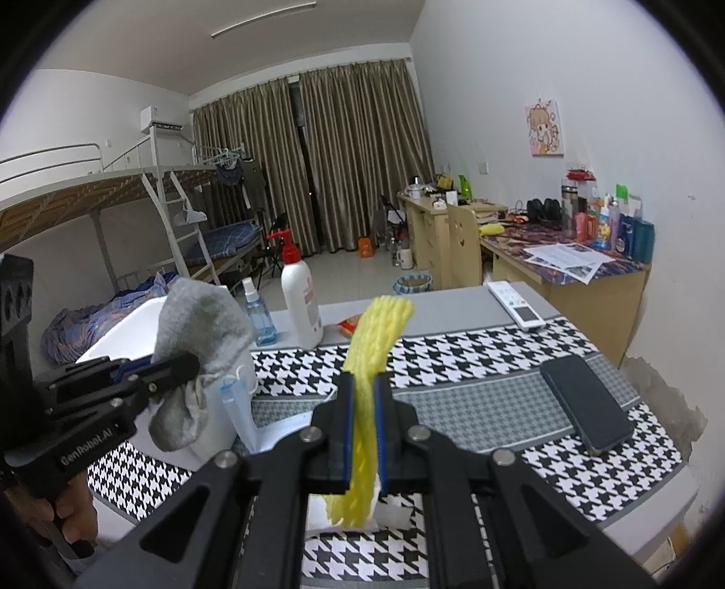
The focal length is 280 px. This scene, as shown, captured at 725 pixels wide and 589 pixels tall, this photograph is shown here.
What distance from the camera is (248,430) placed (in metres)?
0.270

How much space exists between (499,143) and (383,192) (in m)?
2.221

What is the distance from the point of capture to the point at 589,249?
72.8 cm

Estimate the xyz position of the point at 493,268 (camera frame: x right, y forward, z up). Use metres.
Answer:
(0.496, 0.973, 0.151)

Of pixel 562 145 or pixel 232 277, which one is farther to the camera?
pixel 232 277

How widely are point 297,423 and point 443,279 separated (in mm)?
1760

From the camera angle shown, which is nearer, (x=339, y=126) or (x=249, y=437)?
(x=249, y=437)

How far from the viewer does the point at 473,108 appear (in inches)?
67.47

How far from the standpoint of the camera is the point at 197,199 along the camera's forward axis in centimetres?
339.5

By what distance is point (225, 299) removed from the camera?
17.4 centimetres

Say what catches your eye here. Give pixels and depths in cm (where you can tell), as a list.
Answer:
- blue spray bottle [257, 317]
- face mask [236, 398]: 26.2 cm
- yellow foam net sleeve [371, 344]
- houndstooth tablecloth [452, 352]: 40.5 cm
- white pump bottle [301, 299]: 42.8 cm
- white remote [517, 304]: 46.3 cm

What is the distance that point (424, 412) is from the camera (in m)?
0.310

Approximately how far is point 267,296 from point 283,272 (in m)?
2.533

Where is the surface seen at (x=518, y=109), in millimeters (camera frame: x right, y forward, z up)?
(935, 1156, 1198)

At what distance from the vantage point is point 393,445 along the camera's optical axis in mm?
72

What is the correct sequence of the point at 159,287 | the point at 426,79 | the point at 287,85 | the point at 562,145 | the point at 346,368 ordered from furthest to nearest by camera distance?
the point at 287,85 → the point at 426,79 → the point at 159,287 → the point at 562,145 → the point at 346,368

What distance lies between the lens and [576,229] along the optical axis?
845mm

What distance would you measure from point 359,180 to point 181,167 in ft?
7.790
